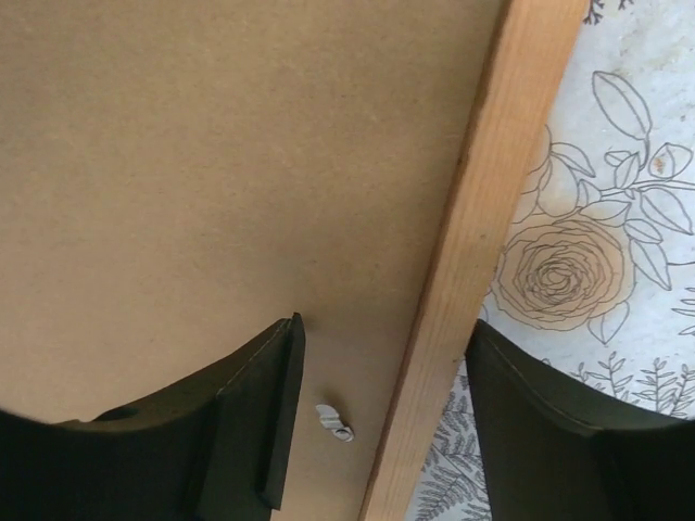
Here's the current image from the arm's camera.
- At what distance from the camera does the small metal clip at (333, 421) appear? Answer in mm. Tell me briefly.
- In camera coordinates, the small metal clip at (333, 421) has a depth of 176 mm.
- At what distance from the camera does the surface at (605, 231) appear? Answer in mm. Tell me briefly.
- In camera coordinates, the surface at (605, 231) has a depth of 121 mm.
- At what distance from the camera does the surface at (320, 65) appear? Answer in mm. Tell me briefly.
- In camera coordinates, the surface at (320, 65) has a depth of 116 mm.
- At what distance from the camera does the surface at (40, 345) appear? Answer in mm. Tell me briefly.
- In camera coordinates, the surface at (40, 345) has a depth of 192 mm.
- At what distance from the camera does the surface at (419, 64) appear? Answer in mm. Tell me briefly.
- In camera coordinates, the surface at (419, 64) has a depth of 110 mm.
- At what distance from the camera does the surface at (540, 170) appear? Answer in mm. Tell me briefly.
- In camera coordinates, the surface at (540, 170) has a depth of 119 mm.
